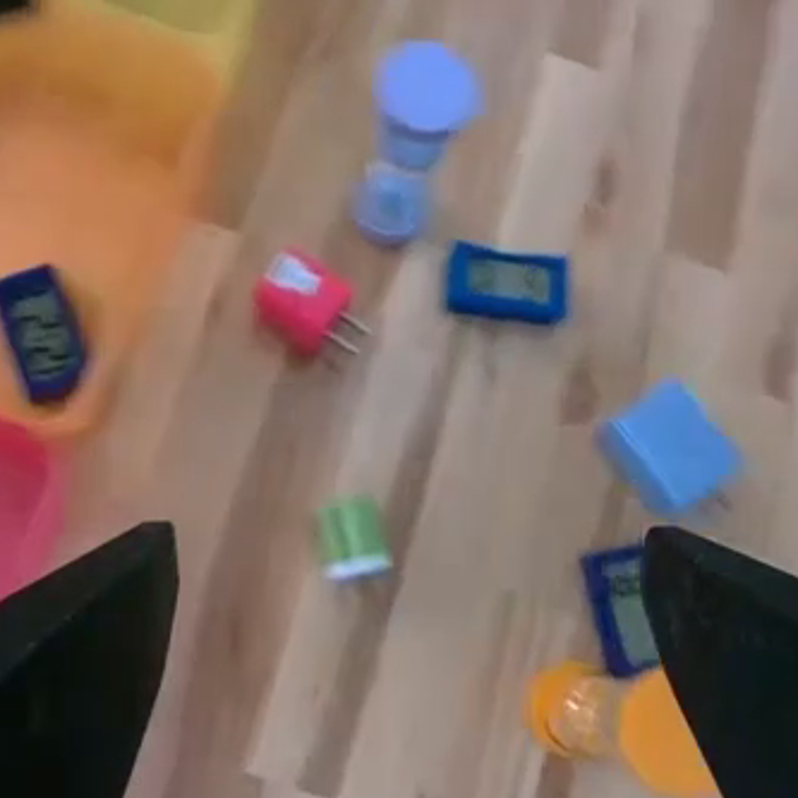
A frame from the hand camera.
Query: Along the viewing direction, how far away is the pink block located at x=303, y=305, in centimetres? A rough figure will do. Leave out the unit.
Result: 37
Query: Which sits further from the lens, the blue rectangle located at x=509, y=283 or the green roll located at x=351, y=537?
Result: blue rectangle
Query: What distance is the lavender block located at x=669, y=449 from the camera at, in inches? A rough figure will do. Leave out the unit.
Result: 15
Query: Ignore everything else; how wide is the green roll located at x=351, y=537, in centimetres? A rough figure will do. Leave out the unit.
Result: 3
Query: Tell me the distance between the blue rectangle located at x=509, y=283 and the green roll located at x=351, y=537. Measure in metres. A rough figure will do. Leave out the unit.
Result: 0.16
